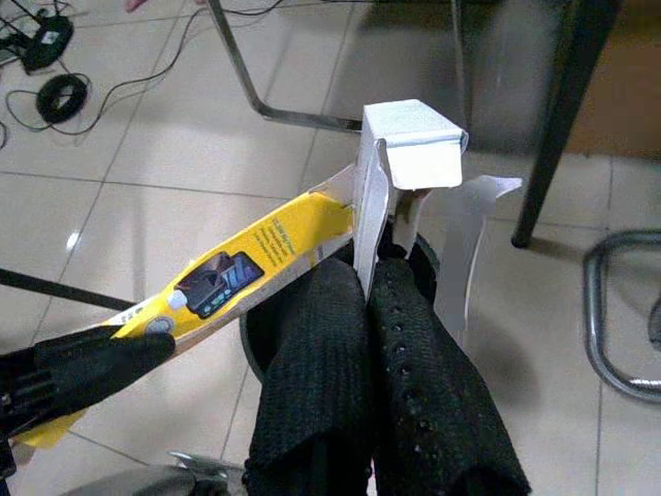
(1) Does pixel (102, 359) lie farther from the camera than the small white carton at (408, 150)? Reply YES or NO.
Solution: YES
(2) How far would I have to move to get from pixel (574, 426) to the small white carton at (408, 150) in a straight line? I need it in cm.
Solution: 66
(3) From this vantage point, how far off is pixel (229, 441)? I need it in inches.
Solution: 28
